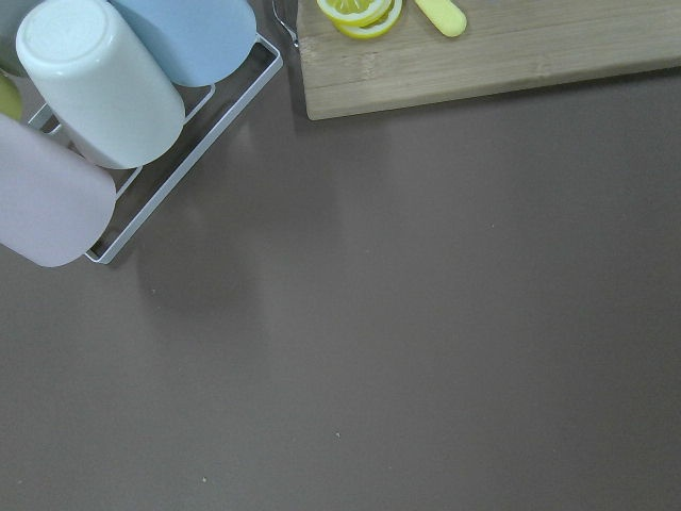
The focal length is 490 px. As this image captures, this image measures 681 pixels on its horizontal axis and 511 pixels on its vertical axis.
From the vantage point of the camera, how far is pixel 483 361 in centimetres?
37.6

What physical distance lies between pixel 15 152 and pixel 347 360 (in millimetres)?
255

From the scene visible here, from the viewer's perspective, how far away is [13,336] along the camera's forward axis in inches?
16.02

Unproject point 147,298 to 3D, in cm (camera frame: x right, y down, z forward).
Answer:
(-15.7, 3.3, 40.2)

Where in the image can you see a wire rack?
(193,160)

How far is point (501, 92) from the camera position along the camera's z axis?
39.2 centimetres

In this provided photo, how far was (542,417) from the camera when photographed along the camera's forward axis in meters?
0.368

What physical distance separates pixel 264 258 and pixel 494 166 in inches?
7.74

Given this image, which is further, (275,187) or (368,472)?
(275,187)

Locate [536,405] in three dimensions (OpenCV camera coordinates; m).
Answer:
(0.146, 0.109, 0.369)

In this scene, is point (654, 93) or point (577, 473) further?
point (654, 93)

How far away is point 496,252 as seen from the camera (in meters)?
0.384

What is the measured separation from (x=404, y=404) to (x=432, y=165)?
0.615 ft

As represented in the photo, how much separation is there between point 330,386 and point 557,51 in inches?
12.33

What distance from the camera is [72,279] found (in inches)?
16.08

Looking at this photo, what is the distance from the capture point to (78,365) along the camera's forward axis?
0.400 metres

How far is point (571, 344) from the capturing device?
37.2cm
